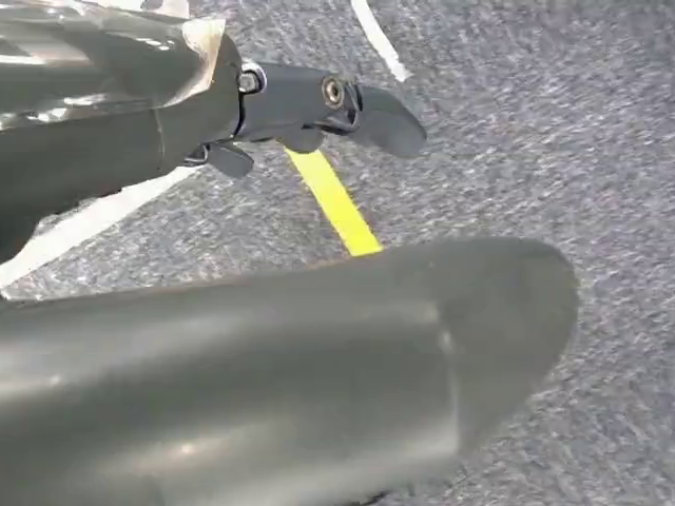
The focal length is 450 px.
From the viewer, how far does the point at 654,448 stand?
543mm

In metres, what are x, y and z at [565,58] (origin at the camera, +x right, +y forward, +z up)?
(0.286, 0.578, 0.245)

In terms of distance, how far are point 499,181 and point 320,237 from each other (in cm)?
23.3

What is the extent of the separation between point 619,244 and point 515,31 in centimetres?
29.6

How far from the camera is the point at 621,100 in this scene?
57.4cm

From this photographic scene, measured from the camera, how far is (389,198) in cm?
56.8

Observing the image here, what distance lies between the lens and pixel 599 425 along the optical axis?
1.791 ft

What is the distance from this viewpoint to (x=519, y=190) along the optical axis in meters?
0.568

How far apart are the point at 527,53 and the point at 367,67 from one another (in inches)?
8.10

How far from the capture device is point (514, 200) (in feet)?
1.861

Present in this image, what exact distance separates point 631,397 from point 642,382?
23 millimetres

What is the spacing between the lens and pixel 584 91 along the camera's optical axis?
0.576m

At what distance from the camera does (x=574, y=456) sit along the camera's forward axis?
0.544m

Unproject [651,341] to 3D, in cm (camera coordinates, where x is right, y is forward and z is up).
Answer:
(37.5, 55.2, -10.6)

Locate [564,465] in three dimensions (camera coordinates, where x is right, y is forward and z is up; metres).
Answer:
(0.269, 0.543, -0.253)

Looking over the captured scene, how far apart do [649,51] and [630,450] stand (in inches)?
19.25

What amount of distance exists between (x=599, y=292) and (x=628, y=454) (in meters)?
0.193

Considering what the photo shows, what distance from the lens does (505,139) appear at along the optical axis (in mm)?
573
